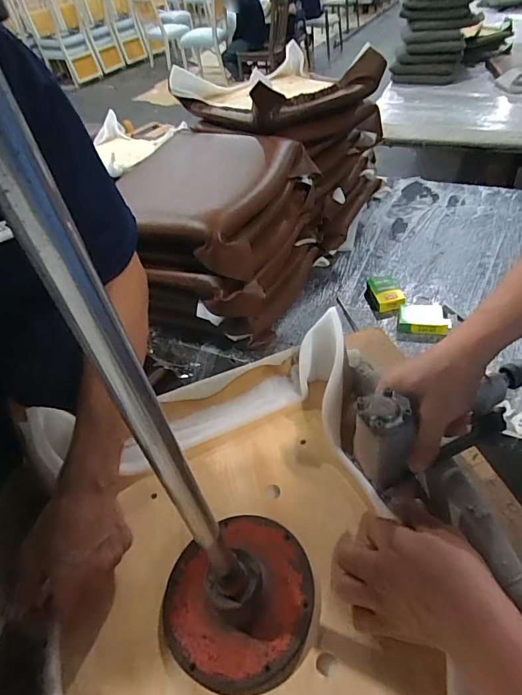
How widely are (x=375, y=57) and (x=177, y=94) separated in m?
0.611

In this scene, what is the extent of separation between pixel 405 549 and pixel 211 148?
1116 millimetres

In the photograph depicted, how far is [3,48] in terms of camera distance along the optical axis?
397 mm

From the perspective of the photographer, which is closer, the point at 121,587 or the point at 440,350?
the point at 440,350

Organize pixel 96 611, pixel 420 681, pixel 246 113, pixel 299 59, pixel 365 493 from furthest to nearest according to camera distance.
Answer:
pixel 299 59, pixel 246 113, pixel 365 493, pixel 96 611, pixel 420 681

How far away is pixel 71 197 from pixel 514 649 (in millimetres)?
589

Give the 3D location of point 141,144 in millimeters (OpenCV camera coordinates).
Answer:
(-479, -826, 1759)

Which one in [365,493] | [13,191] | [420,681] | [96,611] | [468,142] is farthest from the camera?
[468,142]

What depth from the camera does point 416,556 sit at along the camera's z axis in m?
0.385

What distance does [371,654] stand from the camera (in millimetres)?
425

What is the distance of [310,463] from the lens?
22.01 inches

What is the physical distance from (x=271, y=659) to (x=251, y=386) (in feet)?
1.009

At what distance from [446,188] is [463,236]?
1.035ft

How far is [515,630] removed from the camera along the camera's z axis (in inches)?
12.76

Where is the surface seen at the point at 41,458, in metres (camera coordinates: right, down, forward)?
(-0.242, 0.120, 0.531)

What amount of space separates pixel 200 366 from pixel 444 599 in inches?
37.31

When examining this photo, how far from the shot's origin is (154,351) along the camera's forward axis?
4.206ft

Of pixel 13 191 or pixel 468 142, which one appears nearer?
pixel 13 191

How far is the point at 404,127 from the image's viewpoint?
233.7cm

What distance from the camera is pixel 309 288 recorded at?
130.7 centimetres

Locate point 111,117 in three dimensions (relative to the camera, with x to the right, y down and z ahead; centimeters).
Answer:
(-64.6, -100.8, 189.8)

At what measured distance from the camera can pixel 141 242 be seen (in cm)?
97.3
